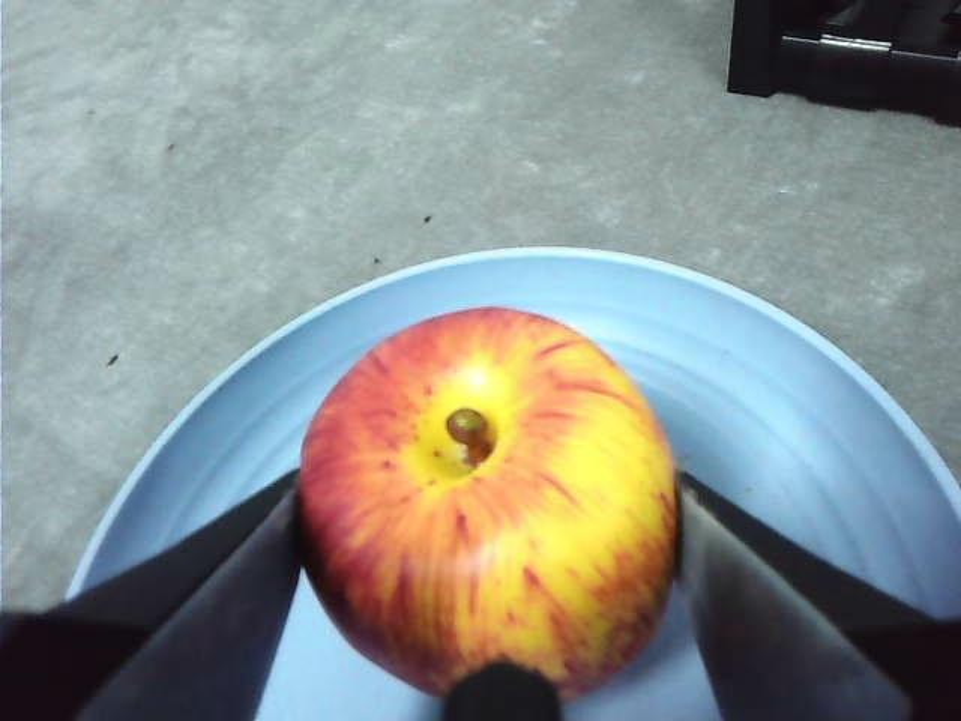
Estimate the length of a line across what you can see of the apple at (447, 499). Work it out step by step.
Real span: about 6.5 cm
Edges: (299, 495), (674, 507)
Span in the image = sqrt((674 - 299)^2 + (507 - 495)^2) = 375 px
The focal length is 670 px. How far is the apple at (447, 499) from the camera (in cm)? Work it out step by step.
Depth = focal length * real span / span in the image = 670 * 6.5 / 375 = 11.6 cm
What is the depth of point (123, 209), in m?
0.297
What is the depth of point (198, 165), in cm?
30.6
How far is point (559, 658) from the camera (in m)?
0.101
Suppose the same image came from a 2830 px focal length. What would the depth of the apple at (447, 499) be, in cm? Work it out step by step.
Depth = focal length * real span / span in the image = 2830 * 6.5 / 375 = 49.1 cm
